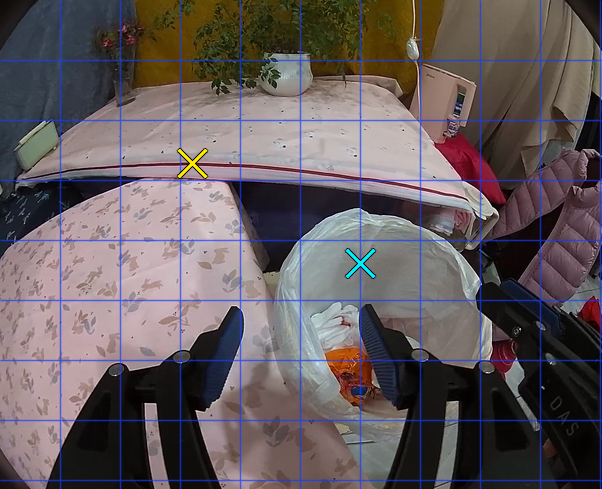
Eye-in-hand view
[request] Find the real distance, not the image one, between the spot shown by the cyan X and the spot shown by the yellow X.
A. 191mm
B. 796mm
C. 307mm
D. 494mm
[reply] C. 307mm
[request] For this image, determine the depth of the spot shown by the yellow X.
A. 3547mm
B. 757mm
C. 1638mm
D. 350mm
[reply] D. 350mm
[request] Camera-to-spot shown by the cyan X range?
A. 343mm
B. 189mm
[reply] A. 343mm
